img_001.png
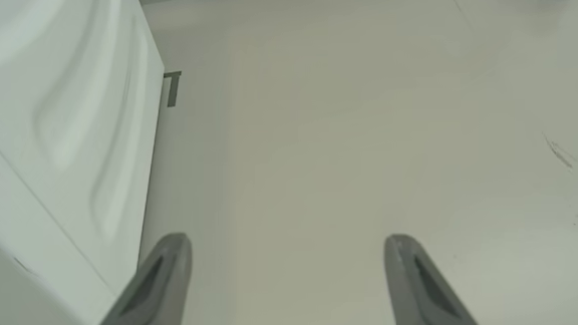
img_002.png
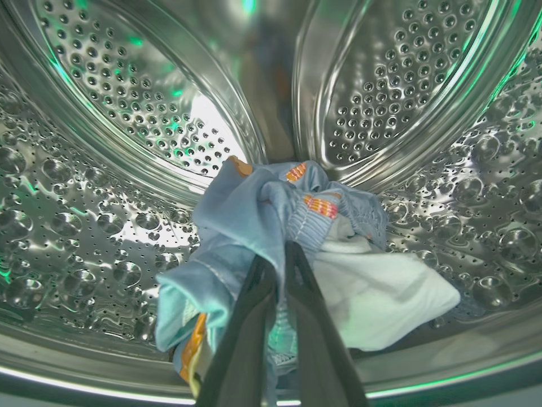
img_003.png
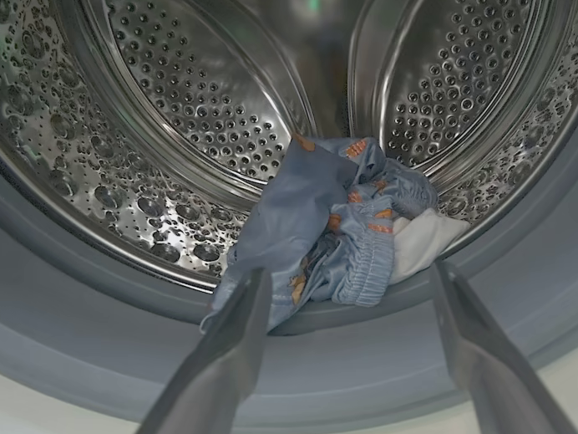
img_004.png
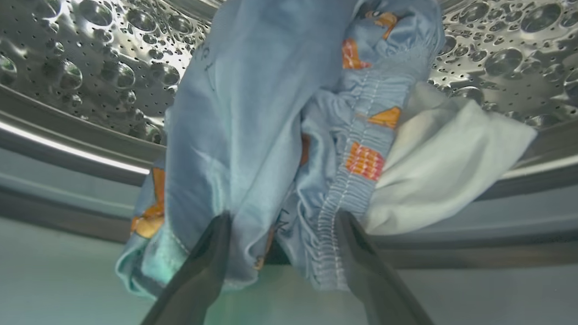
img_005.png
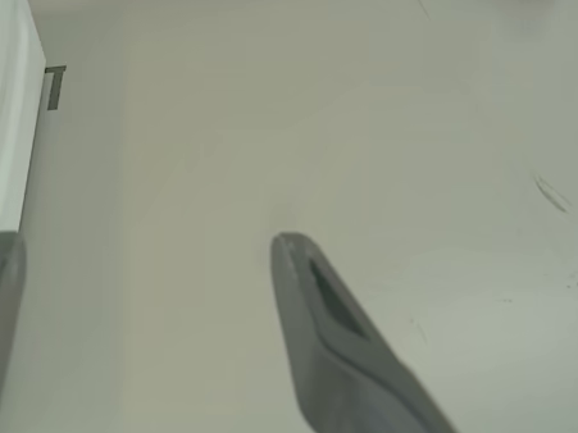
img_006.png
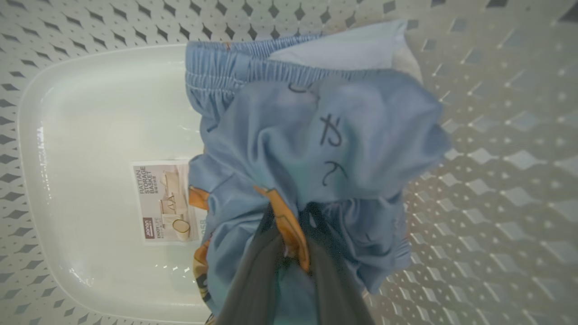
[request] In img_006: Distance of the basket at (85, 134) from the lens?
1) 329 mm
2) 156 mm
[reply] 2
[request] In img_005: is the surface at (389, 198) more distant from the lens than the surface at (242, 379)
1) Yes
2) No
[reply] 1
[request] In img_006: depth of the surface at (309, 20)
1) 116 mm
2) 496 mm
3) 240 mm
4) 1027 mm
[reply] 1
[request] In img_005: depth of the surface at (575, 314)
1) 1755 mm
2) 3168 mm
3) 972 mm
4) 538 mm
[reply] 4
